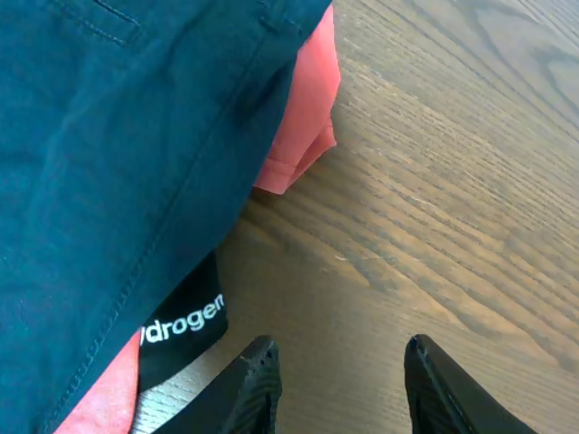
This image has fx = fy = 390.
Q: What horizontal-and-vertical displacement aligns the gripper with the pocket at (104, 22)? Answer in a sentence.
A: The in-plane displacement between the gripper axis and the pocket at (104, 22) amounts to 0.110 meters left and 0.075 meters up.
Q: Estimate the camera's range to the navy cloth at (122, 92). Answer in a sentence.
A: The camera sees the navy cloth at (122, 92) at a depth of 0.172 meters.
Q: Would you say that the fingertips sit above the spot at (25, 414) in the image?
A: Yes.
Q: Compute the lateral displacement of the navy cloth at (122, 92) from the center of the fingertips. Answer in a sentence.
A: Measured sideways from the fingers, the position of the navy cloth at (122, 92) is 0.098 meters left.
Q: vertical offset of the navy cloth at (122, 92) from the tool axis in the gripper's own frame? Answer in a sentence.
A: The vertical component of the navy cloth at (122, 92)'s offset from the gripper axis, in the wrist image, is 0.046 meters up.
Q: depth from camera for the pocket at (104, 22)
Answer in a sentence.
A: The distance from the camera to the pocket at (104, 22) is 0.178 meters.
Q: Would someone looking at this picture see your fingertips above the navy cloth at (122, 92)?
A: No.
